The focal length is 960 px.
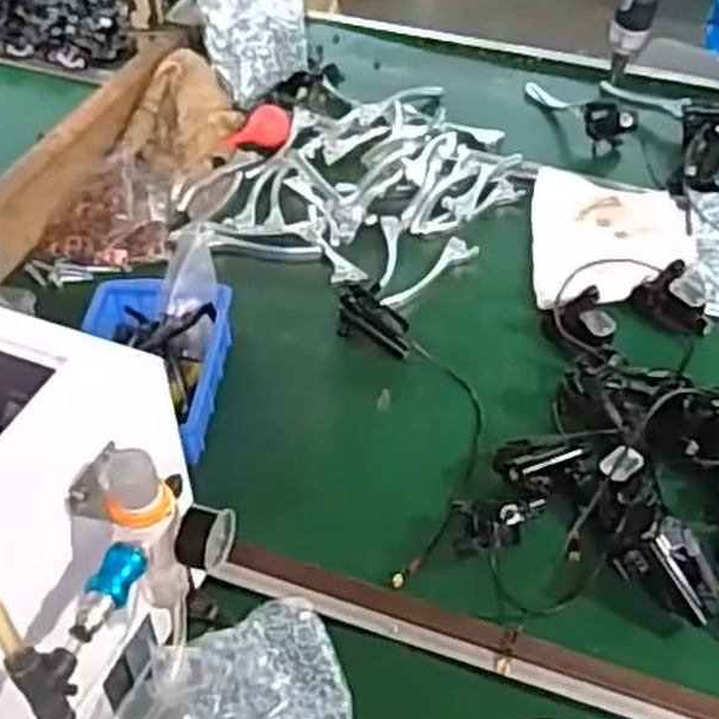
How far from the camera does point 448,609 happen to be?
77.7 centimetres

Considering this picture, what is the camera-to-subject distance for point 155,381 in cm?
63.3

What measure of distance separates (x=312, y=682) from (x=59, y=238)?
59.3 cm

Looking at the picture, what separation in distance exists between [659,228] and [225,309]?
19.20 inches

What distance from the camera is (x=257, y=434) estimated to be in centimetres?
92.0

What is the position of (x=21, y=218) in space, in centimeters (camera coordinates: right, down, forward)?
(-35.7, -14.8, 104.7)

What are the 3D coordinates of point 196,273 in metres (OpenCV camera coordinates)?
(-0.158, -0.082, 0.952)

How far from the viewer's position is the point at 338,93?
1.299 m

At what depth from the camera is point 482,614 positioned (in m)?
0.772

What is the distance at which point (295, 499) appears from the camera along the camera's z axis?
87.9 cm

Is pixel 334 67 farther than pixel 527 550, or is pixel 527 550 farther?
pixel 334 67

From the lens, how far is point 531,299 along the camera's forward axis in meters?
1.038

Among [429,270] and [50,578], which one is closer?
[50,578]

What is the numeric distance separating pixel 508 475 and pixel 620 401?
0.464ft

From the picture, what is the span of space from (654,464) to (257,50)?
2.369 ft

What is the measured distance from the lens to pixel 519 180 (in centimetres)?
114.4

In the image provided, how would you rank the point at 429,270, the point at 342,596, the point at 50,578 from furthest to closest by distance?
the point at 429,270 → the point at 342,596 → the point at 50,578

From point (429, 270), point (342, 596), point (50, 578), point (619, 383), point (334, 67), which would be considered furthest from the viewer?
point (334, 67)

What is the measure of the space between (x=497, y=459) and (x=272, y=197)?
45.7 cm

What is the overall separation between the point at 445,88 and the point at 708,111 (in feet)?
1.127

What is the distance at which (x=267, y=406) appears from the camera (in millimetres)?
939

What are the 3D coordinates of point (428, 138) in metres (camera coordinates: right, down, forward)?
(0.084, -0.268, 1.192)

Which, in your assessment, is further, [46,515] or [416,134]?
[416,134]
